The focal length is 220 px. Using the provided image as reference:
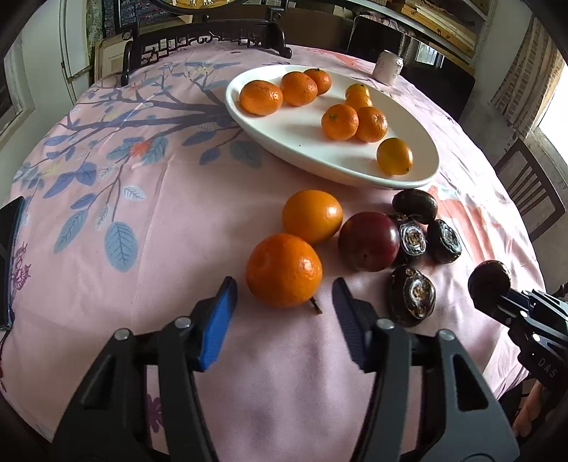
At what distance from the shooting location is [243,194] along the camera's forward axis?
0.528 feet

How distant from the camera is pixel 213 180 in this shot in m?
0.164

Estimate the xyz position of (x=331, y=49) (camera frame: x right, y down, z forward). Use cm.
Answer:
(25.8, -95.5, 88.0)

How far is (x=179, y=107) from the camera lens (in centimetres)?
22.3

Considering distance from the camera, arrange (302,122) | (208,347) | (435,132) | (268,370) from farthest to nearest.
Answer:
1. (435,132)
2. (302,122)
3. (268,370)
4. (208,347)

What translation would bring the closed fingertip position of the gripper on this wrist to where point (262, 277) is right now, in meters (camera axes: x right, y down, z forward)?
(-0.010, -0.010, -0.027)

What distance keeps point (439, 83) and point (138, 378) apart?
2121mm

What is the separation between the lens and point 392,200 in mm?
168

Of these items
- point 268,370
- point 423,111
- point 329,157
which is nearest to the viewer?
point 268,370

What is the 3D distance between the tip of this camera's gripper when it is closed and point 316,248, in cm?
3.3

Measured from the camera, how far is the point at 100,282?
0.104 meters

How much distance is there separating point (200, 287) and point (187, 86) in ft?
0.994

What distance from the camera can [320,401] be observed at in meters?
0.091

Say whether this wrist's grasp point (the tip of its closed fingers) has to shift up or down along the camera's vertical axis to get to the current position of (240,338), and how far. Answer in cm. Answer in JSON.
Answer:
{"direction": "down", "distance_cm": 2.8}

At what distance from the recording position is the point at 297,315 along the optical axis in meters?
0.120

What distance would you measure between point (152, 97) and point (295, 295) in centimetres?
33.4

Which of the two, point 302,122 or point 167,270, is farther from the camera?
point 302,122

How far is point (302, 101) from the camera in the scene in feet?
0.737

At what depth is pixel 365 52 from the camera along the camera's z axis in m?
0.836

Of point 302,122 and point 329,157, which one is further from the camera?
point 302,122

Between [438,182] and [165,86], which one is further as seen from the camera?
[165,86]

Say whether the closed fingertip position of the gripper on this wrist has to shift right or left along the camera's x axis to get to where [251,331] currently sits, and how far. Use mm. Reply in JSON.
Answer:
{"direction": "left", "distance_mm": 18}

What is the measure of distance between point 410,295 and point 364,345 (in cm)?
7.0

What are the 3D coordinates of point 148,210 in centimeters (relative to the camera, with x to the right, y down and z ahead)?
(-10.1, -1.1, 14.1)

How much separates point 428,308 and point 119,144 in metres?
0.318

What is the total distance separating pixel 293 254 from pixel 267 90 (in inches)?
6.76

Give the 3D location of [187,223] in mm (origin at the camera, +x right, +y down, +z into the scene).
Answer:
(-67, -1, 141)
